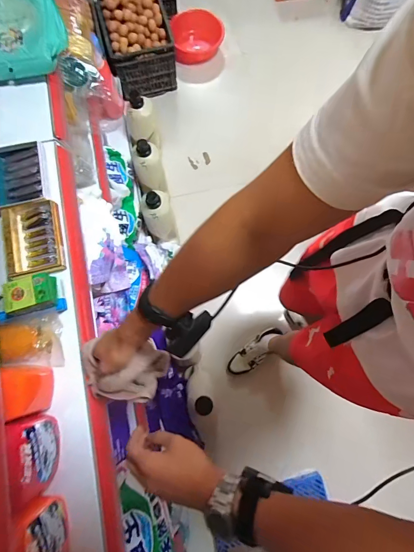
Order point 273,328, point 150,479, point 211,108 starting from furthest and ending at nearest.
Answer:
point 211,108 → point 273,328 → point 150,479

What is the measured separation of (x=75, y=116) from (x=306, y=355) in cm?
93.1

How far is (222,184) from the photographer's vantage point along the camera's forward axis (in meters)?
1.647

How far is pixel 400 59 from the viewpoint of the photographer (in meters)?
0.167

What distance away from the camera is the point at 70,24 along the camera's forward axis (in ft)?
2.953

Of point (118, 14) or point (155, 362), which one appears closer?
point (155, 362)

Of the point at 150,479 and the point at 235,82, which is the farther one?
the point at 235,82

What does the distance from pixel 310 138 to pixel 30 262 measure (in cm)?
55.2

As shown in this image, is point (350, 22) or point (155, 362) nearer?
point (155, 362)

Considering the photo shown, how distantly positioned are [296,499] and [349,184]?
33.7 centimetres

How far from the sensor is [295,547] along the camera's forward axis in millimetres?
304

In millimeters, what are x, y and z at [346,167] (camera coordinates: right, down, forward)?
(90, -70, 201)

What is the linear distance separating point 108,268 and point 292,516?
0.632 meters

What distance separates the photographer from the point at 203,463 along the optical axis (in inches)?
15.54

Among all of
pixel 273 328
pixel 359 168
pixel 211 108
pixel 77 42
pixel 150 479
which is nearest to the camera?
pixel 359 168

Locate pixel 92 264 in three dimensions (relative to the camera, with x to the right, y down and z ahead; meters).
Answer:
(-0.288, -0.030, 0.797)

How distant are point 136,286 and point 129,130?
75.7 cm

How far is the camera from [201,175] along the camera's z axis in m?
1.645

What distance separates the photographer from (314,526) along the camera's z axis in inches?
12.24

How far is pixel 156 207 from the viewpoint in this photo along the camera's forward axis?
1233mm

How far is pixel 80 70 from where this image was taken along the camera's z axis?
34.34 inches

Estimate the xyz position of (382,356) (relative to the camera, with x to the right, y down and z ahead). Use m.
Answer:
(0.274, 0.126, 0.483)

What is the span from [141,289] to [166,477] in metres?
0.844
